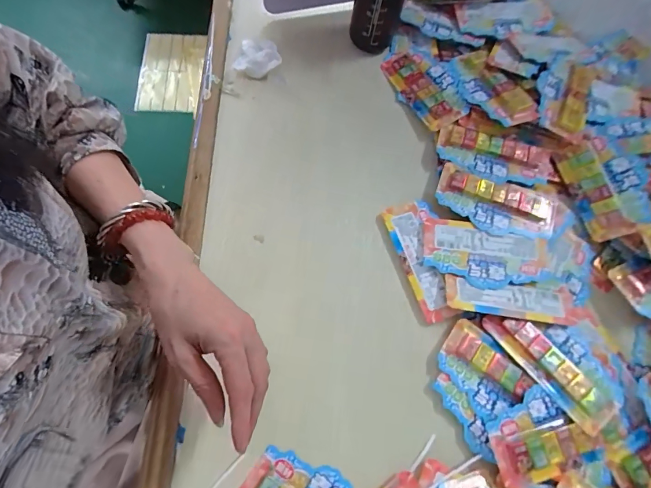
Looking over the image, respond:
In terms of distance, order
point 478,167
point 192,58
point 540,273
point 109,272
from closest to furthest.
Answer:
1. point 109,272
2. point 540,273
3. point 478,167
4. point 192,58

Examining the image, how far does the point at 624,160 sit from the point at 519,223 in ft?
0.501

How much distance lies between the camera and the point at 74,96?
299mm

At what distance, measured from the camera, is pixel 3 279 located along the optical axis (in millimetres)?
185

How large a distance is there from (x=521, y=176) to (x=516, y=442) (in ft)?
1.008

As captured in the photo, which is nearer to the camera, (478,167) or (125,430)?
(125,430)

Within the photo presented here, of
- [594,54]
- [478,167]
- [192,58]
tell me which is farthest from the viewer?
[192,58]

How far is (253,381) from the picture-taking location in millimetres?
264

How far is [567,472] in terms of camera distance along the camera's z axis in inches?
13.99

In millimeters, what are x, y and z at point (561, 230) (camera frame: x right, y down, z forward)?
(289, -16, 442)

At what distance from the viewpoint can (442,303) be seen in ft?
1.358

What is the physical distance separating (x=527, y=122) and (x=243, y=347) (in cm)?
44.3

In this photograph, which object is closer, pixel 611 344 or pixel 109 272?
pixel 109 272

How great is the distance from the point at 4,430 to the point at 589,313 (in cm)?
53.5

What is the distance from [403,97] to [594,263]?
13.01 inches

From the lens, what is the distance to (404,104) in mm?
509

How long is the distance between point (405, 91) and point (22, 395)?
1.694 ft

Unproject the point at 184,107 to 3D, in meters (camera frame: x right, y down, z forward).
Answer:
(-0.507, -0.492, 1.296)

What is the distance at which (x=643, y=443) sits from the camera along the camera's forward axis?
36.6 cm

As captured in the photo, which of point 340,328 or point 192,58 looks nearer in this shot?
point 340,328

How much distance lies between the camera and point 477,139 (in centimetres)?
46.5

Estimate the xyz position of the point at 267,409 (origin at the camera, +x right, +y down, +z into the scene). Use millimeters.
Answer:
(-72, 205, 444)

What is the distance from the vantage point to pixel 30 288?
0.664 ft
